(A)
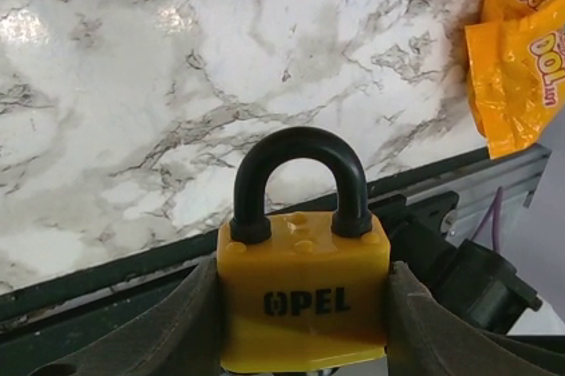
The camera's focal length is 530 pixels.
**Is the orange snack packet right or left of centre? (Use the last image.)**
right

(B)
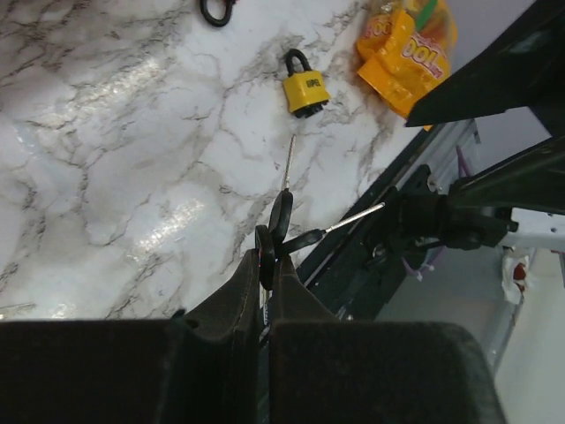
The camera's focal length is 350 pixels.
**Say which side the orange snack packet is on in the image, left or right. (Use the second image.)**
right

